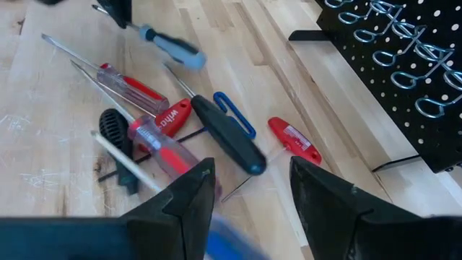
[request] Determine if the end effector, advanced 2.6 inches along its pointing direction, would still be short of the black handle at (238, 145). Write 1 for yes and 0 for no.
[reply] 1
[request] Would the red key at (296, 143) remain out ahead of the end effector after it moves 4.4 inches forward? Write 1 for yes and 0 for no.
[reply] 1
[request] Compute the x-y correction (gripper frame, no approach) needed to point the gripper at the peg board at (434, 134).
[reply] right 8.9 inches, down 1.8 inches
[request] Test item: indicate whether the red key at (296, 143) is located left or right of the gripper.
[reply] right
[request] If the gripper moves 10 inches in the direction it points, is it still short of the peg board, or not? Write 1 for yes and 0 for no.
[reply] 0
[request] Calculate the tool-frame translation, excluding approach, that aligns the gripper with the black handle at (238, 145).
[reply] left 0.1 inches, down 1.6 inches
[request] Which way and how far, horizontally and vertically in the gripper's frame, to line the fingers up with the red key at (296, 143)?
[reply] right 2.6 inches, down 2.2 inches
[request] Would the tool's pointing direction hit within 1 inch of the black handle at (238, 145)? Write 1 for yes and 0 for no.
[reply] 0
